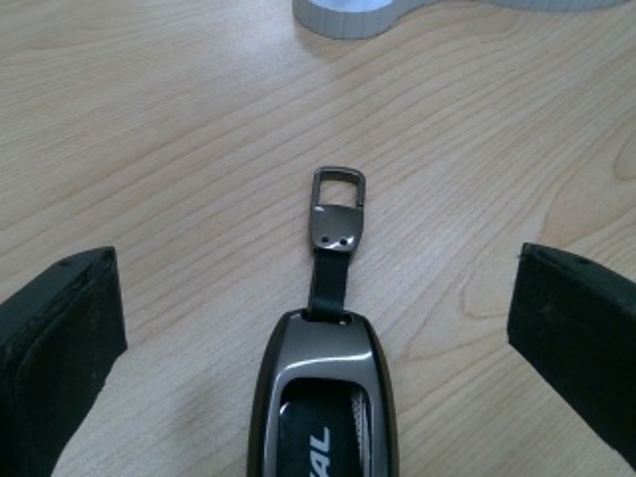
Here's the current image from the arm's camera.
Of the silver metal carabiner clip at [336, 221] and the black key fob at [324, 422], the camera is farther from the silver metal carabiner clip.
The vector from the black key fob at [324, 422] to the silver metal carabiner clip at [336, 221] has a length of 7.1 centimeters.
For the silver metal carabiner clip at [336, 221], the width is 1.9 centimeters.
